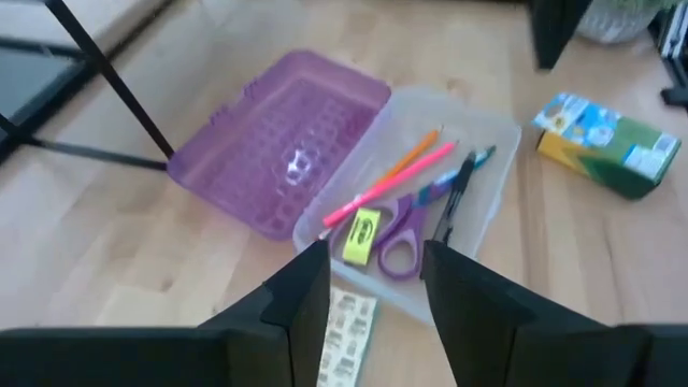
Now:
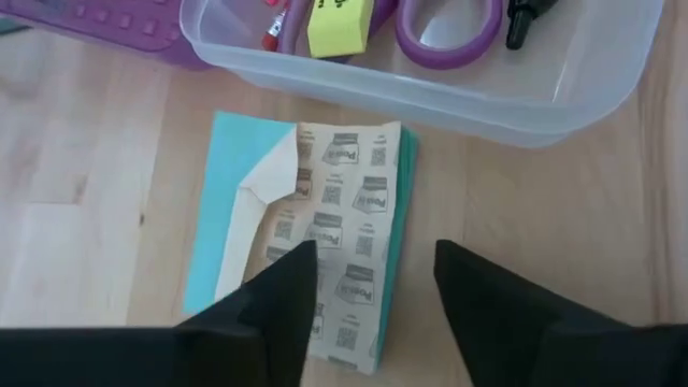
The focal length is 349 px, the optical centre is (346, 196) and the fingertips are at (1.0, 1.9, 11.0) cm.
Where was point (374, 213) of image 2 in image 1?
[358, 336]
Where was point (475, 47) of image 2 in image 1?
[408, 274]
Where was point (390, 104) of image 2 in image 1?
[374, 291]
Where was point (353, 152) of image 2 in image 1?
[352, 306]
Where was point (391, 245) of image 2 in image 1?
[364, 353]
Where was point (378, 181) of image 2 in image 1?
[362, 322]
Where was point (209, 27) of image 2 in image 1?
[300, 231]
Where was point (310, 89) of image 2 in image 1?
[338, 274]
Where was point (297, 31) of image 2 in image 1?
[336, 244]
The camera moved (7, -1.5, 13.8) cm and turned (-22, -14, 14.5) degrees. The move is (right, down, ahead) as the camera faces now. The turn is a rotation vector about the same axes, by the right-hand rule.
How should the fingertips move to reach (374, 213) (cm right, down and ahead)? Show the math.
Same point in image 1: (358, 336)
Lens distortion: small
Corrected for the turn = (358, 336) rotated by (22, 14, -14.5) degrees = (460, 181)
Parallax in x = 460 - 374 = 86 px
Pixels from centre = 460 - 346 = 114 px
Depth = (focal length × move right - pixels from centre × move ahead) / parallax = (349 × 7 - 114 × 13.8) / 86 = (2443 - 1573.2) / 86 = 869.8 / 86 = 10.1 cm
Right of the camera = (x - centre x) × depth / focal length = (374 - 346) × 10.1 / 349 = 0.8 cm
Down from the camera = (y - centre y) × depth / focal length = (213 - 196) × 10.1 / 349 = 0.5 cm
Offset = (right, down, depth) - fingertips = (0.8, 0.5, 10.1) - (1.0, 1.9, 11.0) = (-0.2, -1.4, -0.9) cm
Between the fingers? maybe
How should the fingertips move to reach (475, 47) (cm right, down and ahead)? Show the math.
Same point in image 1: (408, 274)
Lens distortion: small
Corrected for the turn = (408, 274) rotated by (22, 14, -14.5) degrees = (504, 109)
Parallax in y = 109 - 47 = 62 px
Pixels from centre = 109 - 196 = -87 px
Depth = (focal length × move down - pixels from centre × move ahead) / parallax = (349 × (-1.5) - (-87) × 13.8) / 62 = (-523.5 - (-1200.6)) / 62 = 677.1 / 62 = 10.9 cm
Right of the camera = (x - centre x) × depth / focal length = (475 - 346) × 10.9 / 349 = 4.0 cm
Down from the camera = (y - centre y) × depth / focal length = (47 - 196) × 10.9 / 349 = -4.7 cm
Offset = (right, down, depth) - fingertips = (4.0, -4.7, 10.9) - (1.0, 1.9, 11.0) = (3.0, -6.6, -0.1) cm
Between the fingers? no
